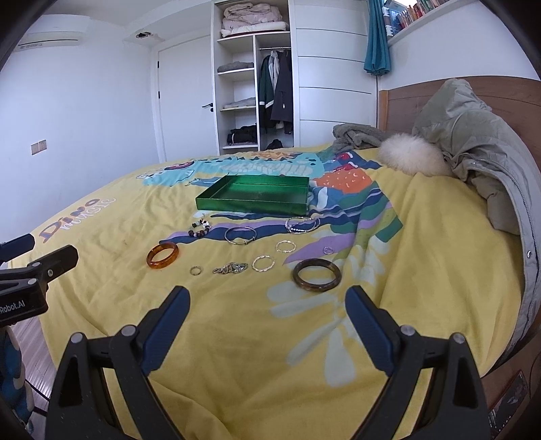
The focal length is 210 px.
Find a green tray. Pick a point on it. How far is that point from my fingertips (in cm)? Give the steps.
Where the fingertips would meet: at (269, 285), depth ≈ 12.9 cm
Green tray: at (203, 202), depth ≈ 54.7 cm
Forward = object depth − fingertip depth = 54.7 − 12.9 = 41.8 cm
Right of the fingertips ≈ -17.8 cm
Down from the fingertips ≈ -10.6 cm
Distance = √(forward² + right² + down²) = √(41.8² + (-17.8)² + (-10.6)²) = 46.7 cm
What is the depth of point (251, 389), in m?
0.18
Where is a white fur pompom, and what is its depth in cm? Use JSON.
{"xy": [411, 154], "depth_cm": 45.1}
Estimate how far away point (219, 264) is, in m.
0.37
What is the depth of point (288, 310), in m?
0.27
